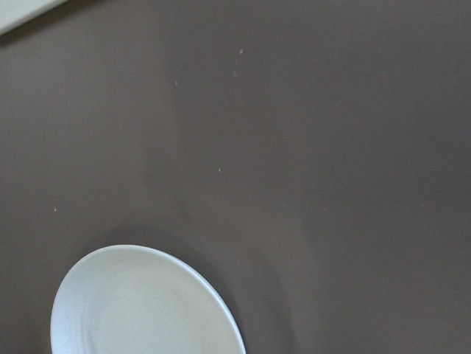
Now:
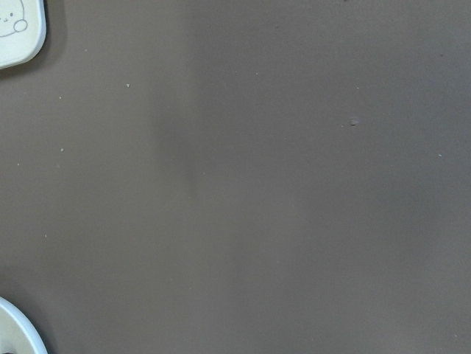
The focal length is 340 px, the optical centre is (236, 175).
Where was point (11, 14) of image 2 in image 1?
out of view
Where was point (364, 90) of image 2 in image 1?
out of view
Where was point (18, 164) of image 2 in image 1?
[176, 84]
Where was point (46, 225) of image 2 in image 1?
[221, 156]
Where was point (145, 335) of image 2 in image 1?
[382, 289]
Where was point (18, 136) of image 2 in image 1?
[174, 48]
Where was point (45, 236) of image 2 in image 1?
[219, 171]
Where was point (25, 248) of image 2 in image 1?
[190, 190]
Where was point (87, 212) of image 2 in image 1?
[283, 131]
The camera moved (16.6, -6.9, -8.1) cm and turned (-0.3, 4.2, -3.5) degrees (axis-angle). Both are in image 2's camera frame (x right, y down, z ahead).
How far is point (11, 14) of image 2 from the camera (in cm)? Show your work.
Match in image 1: out of view, so can't triangulate
Estimated depth ≈ 34.7 cm
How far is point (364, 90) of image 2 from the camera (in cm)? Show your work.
Match in image 1: out of view, so can't triangulate
Estimated depth ≈ 25.7 cm
